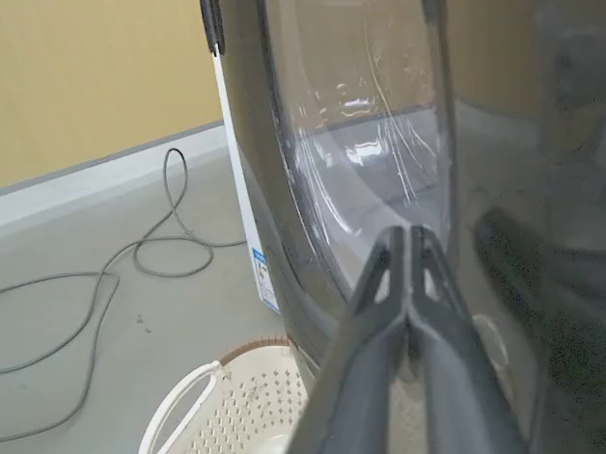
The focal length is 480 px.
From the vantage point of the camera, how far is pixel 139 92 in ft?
3.59

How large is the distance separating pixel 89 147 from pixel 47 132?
8.3 cm

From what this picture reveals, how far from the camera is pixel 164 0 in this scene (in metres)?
1.03

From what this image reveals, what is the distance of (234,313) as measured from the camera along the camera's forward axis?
31.90 inches

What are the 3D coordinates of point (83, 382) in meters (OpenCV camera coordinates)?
(-0.305, 0.219, 0.737)

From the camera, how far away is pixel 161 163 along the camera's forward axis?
1.21 metres

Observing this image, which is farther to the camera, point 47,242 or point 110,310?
point 47,242

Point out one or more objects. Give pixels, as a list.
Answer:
- door (575, 161)

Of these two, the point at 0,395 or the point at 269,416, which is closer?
the point at 269,416

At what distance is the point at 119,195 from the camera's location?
1.14 meters

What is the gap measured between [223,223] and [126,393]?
0.40m

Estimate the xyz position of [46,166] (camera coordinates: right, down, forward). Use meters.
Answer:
(-0.512, -0.125, 1.063)

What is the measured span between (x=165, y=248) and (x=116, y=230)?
0.419ft

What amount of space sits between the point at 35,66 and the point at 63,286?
0.41 metres

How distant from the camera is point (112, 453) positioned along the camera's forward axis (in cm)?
64.0

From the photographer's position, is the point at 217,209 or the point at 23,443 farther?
the point at 217,209

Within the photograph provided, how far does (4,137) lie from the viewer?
995 mm

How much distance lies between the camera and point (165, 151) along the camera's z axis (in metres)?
1.20
